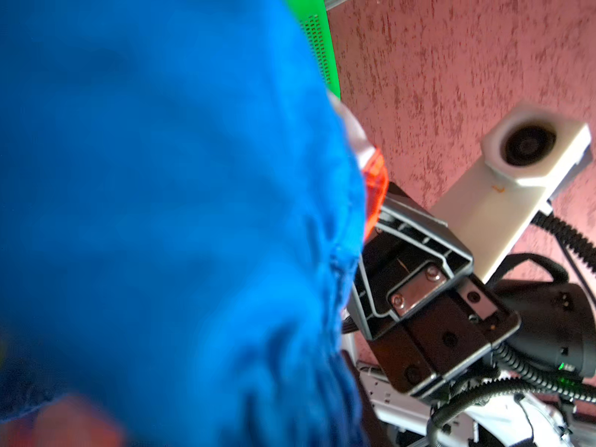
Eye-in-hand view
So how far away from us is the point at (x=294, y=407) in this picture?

About 0.061 meters from the camera.

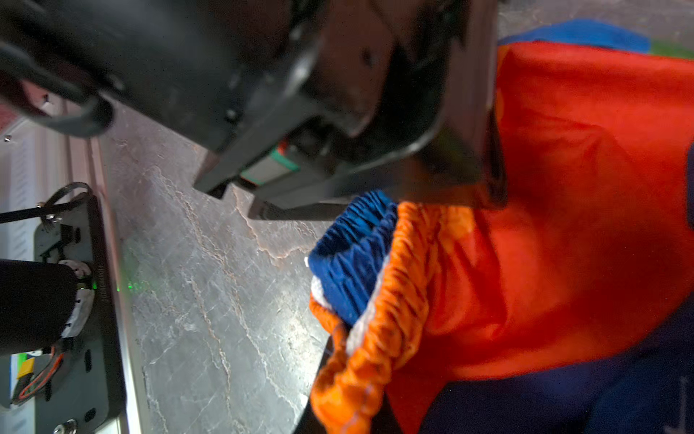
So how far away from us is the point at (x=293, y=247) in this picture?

About 0.180 meters from the camera.

